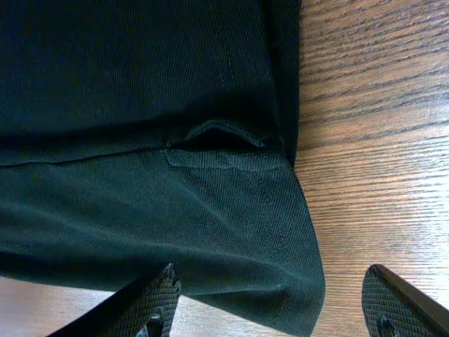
axial distance tip to the black garment near (136, 92): 5.7 cm.
L/R offset to the black garment near (136, 92): 5.6 cm left.
